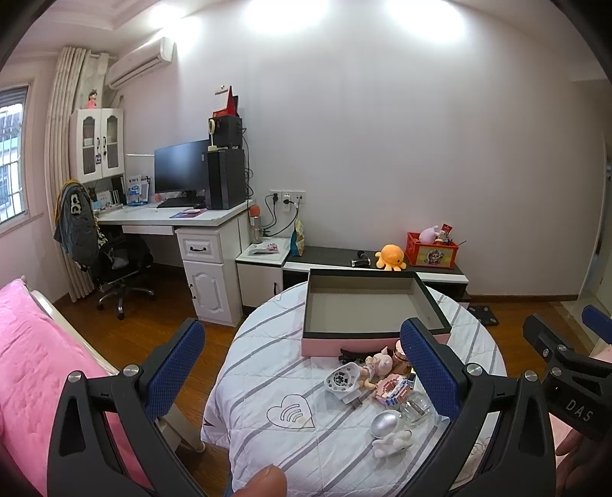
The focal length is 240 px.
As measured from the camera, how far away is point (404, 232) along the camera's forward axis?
1539 millimetres

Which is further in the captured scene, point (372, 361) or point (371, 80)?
point (371, 80)

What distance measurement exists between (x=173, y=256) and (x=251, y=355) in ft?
6.446

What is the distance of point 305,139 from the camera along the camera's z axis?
4.705 feet

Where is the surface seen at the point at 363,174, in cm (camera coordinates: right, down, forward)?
(41.5, -50.8, 145.5)

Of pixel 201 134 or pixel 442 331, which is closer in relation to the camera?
pixel 442 331

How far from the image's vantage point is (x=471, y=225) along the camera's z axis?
1.410 m

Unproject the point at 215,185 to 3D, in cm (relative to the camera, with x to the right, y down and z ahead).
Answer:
(-50.9, -39.7, 130.6)

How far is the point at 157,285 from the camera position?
1870mm

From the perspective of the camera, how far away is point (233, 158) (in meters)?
1.329

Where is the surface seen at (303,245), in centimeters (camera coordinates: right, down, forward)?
(2.3, -4.4, 159.8)

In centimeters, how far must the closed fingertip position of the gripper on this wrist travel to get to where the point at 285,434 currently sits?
24.3

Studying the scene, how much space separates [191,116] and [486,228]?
244.2 centimetres

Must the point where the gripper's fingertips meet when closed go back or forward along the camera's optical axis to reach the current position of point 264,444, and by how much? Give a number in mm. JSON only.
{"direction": "forward", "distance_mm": 103}

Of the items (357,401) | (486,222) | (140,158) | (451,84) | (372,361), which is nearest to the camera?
(357,401)

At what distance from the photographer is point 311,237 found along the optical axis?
1678mm

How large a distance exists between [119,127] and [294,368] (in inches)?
101.42

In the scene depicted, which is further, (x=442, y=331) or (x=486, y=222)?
(x=486, y=222)

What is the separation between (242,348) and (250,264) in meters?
1.031

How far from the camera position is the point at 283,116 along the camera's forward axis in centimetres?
139.6

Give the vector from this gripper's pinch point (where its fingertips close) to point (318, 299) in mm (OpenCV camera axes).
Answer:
(44, 79, 427)

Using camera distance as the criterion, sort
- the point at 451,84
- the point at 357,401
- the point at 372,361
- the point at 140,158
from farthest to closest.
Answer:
the point at 140,158 → the point at 451,84 → the point at 372,361 → the point at 357,401

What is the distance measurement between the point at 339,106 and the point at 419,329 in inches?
62.05

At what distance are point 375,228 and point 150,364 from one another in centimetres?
162.0

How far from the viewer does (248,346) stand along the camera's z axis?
409mm

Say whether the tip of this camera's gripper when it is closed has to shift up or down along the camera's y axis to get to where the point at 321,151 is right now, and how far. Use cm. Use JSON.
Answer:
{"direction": "up", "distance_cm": 69.2}

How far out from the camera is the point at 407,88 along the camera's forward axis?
1.172m
